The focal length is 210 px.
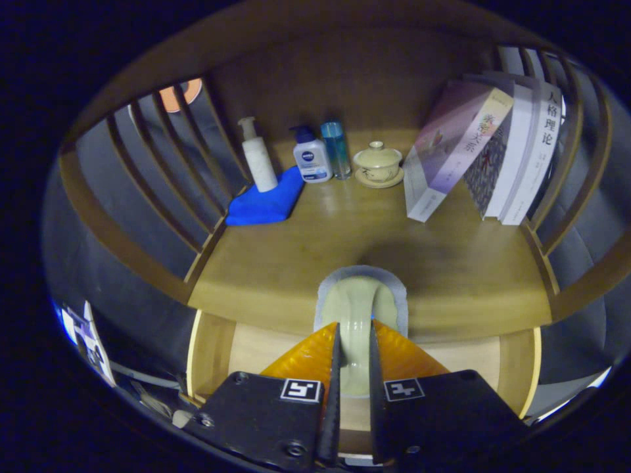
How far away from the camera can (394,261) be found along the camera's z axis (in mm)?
247

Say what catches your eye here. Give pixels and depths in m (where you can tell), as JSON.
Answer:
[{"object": "blue-capped white bottle", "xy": [311, 157], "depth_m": 0.363}, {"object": "drawer", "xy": [199, 354]}, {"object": "white pump bottle", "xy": [259, 157], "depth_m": 0.381}, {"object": "clear blue bottle", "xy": [335, 148]}, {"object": "lidded tea cup", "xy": [378, 163], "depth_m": 0.306}, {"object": "blue cloth", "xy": [266, 200], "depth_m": 0.381}]

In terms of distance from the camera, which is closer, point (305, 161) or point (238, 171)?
point (305, 161)

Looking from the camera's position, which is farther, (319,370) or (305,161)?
(305,161)

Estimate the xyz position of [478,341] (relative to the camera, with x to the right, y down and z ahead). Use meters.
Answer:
(0.247, 0.196, 0.218)

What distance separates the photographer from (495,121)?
0.394ft

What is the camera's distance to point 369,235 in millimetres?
288

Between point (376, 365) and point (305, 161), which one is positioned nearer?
point (376, 365)

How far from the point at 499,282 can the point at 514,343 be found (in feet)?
0.458

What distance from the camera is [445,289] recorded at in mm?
199

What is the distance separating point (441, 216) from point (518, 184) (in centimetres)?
13.3

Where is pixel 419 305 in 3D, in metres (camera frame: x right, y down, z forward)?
(0.109, 0.087, 0.198)

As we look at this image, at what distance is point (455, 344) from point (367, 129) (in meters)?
0.446

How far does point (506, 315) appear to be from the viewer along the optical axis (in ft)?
0.476

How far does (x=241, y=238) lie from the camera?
363mm

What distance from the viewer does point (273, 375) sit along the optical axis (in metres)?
0.071

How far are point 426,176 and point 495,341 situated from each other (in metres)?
0.326

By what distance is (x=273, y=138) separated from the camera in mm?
385
